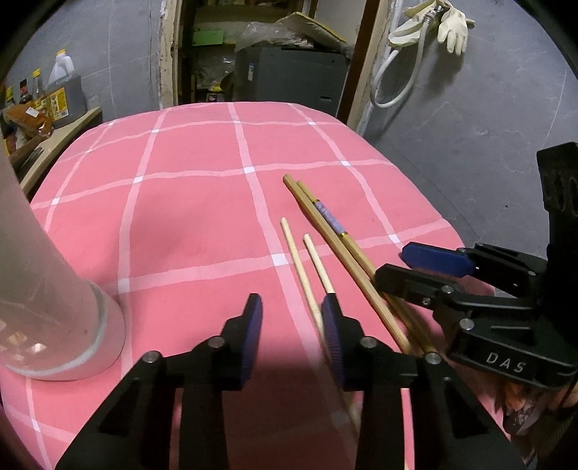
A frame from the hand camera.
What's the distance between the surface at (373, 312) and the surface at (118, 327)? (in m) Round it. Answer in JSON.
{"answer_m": 0.16}

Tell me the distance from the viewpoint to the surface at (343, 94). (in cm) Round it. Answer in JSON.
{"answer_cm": 79}

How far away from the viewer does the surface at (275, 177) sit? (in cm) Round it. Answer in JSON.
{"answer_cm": 20}

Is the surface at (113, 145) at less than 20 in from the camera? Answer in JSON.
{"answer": true}

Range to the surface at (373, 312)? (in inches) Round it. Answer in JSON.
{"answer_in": 5}

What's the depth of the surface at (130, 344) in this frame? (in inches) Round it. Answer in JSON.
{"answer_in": 4}

